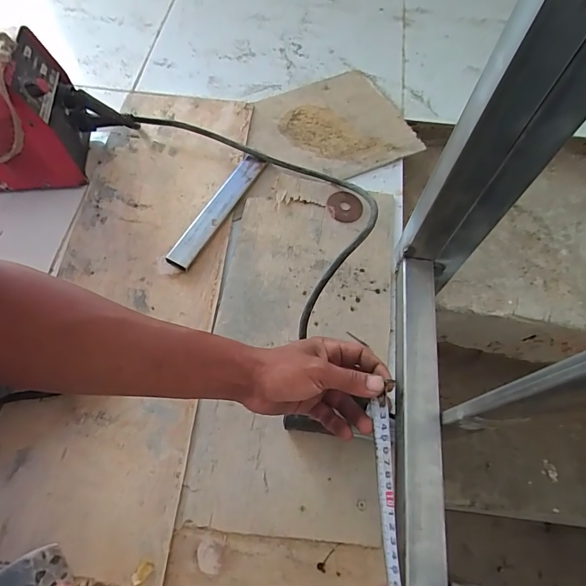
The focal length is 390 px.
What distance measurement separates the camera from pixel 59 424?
453 mm

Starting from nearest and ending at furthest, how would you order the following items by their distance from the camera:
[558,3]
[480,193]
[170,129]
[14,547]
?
[558,3]
[480,193]
[14,547]
[170,129]

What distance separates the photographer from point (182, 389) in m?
0.351

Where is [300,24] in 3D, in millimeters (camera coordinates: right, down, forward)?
(16, -574, 831)

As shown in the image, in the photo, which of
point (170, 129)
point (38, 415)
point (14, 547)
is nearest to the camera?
point (14, 547)

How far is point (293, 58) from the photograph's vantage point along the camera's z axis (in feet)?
2.529

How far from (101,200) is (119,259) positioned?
11.3 centimetres

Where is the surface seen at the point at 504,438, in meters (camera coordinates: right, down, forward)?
(0.395, 0.272, 0.727)

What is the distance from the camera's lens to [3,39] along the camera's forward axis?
18.16 inches

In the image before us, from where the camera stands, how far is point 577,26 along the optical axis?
211 mm

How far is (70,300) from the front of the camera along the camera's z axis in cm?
31.5

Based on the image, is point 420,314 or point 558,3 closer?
point 558,3

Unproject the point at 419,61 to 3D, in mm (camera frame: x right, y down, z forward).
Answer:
(257, -470, 791)

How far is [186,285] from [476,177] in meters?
0.377

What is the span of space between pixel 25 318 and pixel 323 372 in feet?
0.797

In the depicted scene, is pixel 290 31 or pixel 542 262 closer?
pixel 542 262

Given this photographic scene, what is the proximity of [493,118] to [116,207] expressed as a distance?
520mm

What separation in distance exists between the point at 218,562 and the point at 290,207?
45.6cm

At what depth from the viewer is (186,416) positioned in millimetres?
456

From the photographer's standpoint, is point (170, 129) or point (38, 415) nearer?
point (38, 415)

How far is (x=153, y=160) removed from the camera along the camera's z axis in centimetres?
62.7

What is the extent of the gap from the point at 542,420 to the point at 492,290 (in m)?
0.313

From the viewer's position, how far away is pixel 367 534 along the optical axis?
0.413 meters
